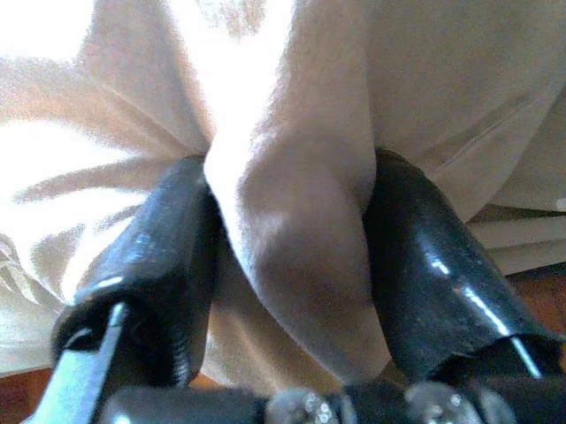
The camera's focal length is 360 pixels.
From the viewpoint of this photo, pixel (169, 106) is 7.7 cm away.
In this image, the depth of pixel (368, 209) is roughly 6.9 cm.
Pixel (142, 161) has a depth from the camera of 8.5 cm.
The z-distance from the camera to pixel (113, 84) is 7.6 cm.
